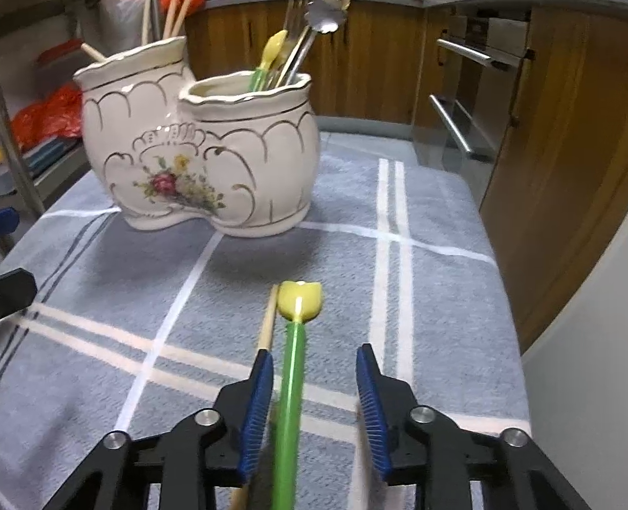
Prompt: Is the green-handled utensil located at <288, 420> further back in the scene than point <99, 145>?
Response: no

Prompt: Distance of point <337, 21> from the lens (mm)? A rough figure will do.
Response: 170 mm, roughly.

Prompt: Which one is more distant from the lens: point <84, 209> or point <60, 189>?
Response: Farther: point <60, 189>

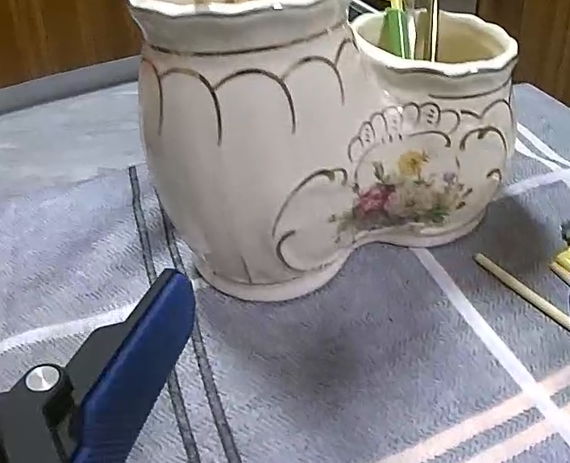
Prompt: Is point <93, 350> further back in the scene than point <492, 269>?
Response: no

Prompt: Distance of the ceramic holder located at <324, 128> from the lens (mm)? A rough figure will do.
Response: 166 mm, roughly.

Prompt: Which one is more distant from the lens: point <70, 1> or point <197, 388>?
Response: Farther: point <70, 1>

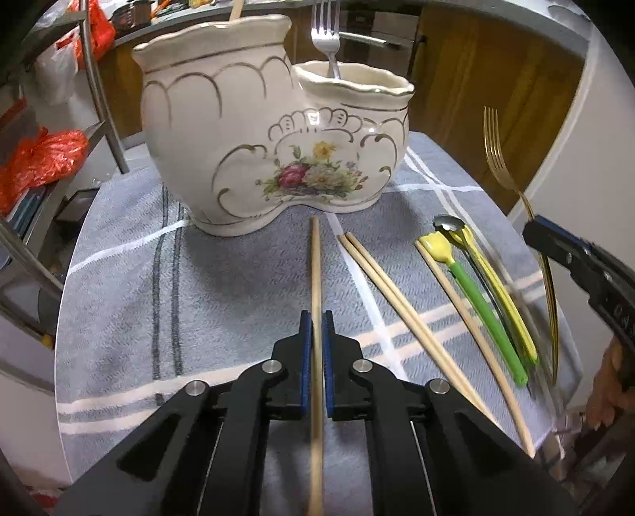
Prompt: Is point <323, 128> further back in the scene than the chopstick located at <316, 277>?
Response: no

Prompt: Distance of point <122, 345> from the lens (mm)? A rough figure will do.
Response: 109 mm, roughly.

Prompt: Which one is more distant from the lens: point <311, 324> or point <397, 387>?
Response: Farther: point <311, 324>

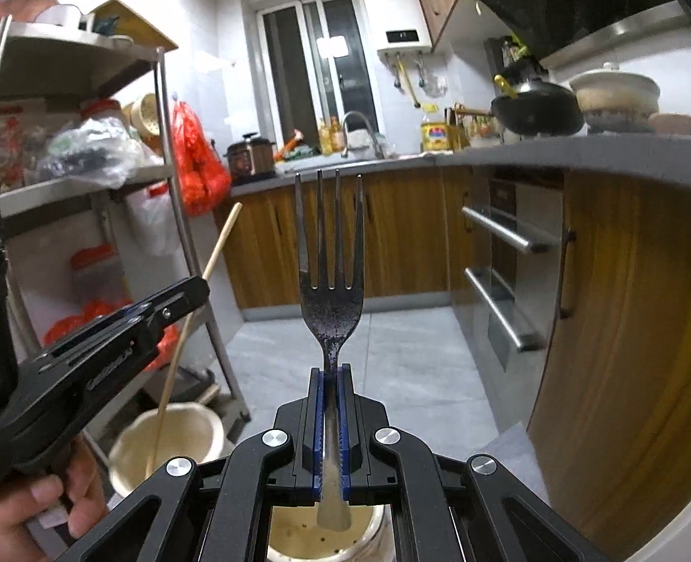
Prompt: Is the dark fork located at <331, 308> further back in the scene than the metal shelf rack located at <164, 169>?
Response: no

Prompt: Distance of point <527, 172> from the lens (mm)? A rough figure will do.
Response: 542 mm, roughly.

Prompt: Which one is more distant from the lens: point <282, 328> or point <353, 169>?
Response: Farther: point <282, 328>

